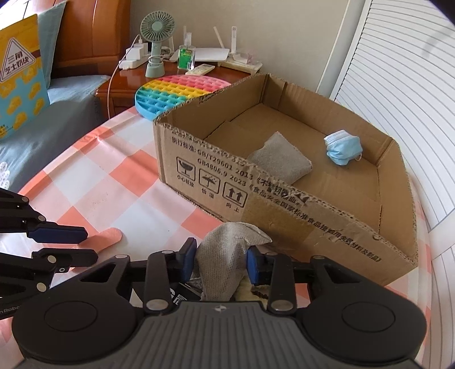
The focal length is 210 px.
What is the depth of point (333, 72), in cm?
69.3
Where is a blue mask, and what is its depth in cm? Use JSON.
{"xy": [343, 150], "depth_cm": 24.2}
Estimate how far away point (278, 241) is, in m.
0.178
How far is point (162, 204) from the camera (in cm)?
21.1
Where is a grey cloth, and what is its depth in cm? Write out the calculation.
Location: (224, 255)
Opposite edges: (202, 289), (249, 223)
Span in pixels = sqrt((249 - 202)^2 + (289 - 223)^2) = 81 px
Physical span ≈ 5.2 cm
Depth = focal length * physical span / span in pixels = 210 * 5.2 / 81 = 13.5 cm
